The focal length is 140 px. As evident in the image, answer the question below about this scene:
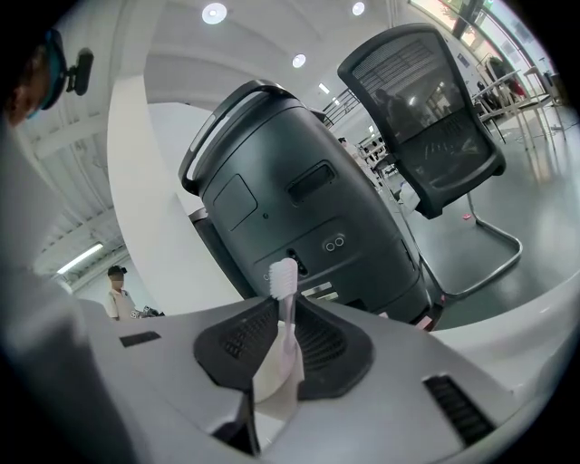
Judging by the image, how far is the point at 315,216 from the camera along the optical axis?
0.344 m

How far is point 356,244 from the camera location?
336mm

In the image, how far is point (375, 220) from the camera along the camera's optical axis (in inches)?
12.95

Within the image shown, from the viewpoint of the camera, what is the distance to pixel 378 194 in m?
0.356

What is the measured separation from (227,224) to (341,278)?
1.298 ft

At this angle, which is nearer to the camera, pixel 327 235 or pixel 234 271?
pixel 327 235

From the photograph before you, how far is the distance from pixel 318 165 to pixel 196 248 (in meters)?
0.469

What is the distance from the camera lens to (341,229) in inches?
13.28

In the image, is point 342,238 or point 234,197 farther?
point 234,197

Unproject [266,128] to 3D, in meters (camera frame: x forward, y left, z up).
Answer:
(0.324, 0.064, 0.271)

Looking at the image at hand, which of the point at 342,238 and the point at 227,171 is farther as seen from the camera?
the point at 227,171

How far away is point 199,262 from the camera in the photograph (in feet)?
1.350

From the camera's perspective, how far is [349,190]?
322 mm

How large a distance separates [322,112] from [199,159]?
1.459 feet

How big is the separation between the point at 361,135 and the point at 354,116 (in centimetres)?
96.0

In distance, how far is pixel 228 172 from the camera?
1.254 feet

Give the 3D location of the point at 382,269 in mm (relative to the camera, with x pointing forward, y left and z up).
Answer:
(339, -263, -120)

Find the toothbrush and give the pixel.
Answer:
(285, 282)
